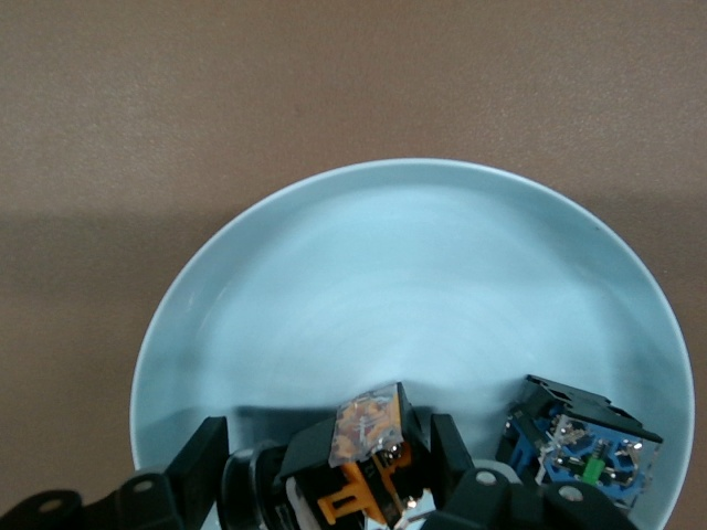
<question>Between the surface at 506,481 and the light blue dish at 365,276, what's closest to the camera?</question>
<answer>The surface at 506,481.</answer>
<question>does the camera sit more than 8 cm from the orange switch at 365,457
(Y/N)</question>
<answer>Y.</answer>
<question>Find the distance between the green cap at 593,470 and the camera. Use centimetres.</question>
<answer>13.1 cm.</answer>
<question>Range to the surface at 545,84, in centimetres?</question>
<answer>13.9 cm.</answer>
